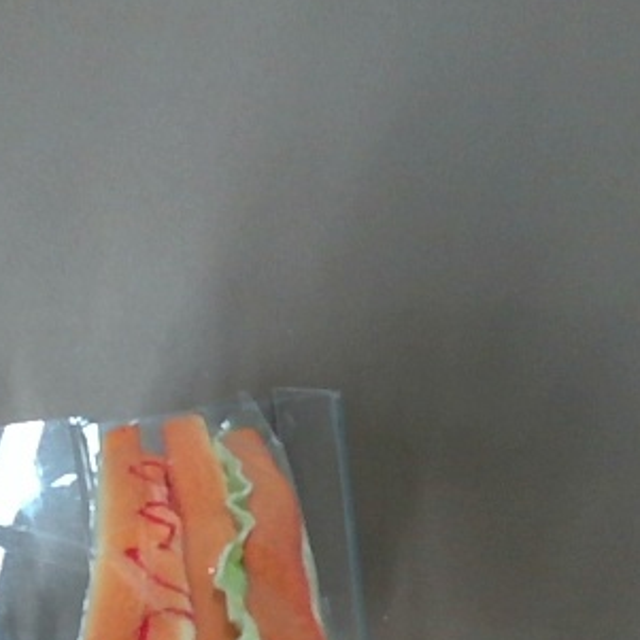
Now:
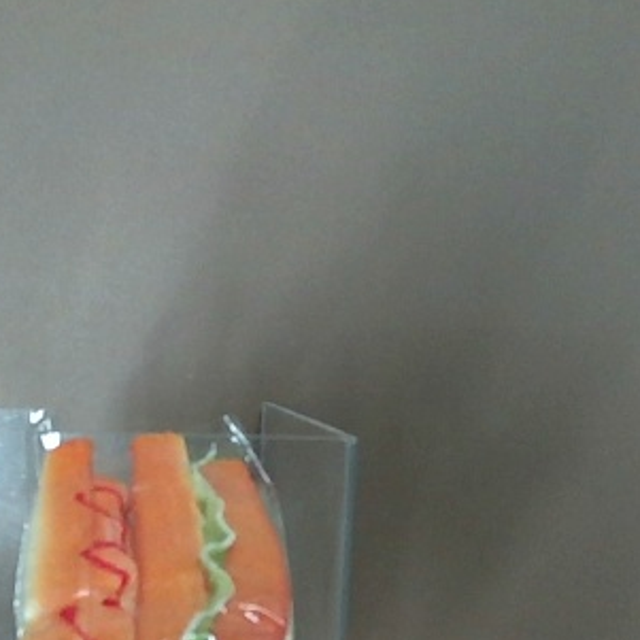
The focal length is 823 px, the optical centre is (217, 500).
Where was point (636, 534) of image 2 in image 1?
[634, 455]
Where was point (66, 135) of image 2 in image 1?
[67, 183]
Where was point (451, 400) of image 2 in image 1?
[442, 359]
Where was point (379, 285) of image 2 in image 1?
[360, 268]
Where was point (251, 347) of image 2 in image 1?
[255, 340]
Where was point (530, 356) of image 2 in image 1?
[507, 308]
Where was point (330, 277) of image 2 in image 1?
[315, 268]
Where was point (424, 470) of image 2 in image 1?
[427, 426]
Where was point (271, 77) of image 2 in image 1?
[236, 103]
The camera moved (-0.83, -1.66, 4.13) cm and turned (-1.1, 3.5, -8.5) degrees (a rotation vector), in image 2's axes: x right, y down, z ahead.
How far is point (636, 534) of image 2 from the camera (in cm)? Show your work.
Match in image 1: (634, 455)
Lens distortion: small
Without the rotation = (634, 455) rotated by (1.1, -3.5, 8.5) degrees = (576, 497)
Disparity in x = 576 - 636 = -60 px
Pixels from centre = 576 - 217 = 359 px
Depth = (focal length * move right - pixels from centre * move ahead) / disparity = (823 * (-0.83) - 359 * 4.13) / (-60) = (-683.09 - 1482.67) / (-60) = -2165.76 / (-60) = 36.1 cm
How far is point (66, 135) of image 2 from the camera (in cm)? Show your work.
Match in image 1: (67, 183)
Lens distortion: small
Without the rotation = (67, 183) rotated by (1.1, -3.5, 8.5) degrees = (64, 138)
Disparity in y = 138 - 135 = 3 px, too small to triangulate
Depth: about 32.2 cm
